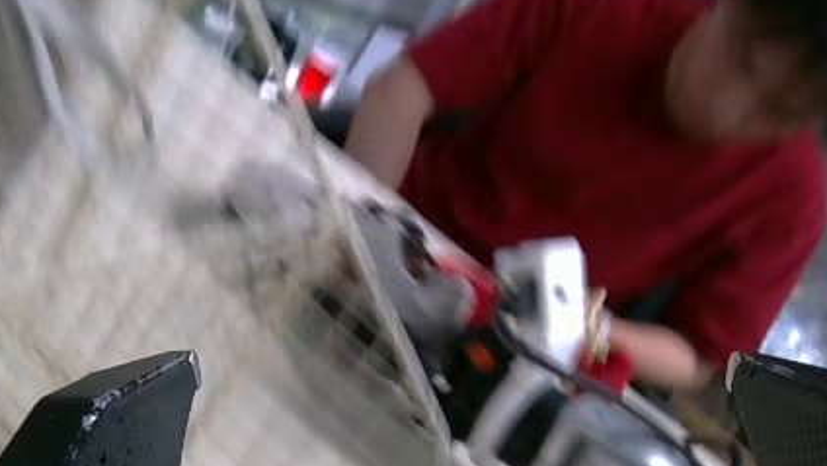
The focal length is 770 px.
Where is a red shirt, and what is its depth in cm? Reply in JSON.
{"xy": [568, 151], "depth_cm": 88.7}
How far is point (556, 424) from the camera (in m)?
0.356
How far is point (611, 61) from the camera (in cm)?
86.3
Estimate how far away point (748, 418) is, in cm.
10.1
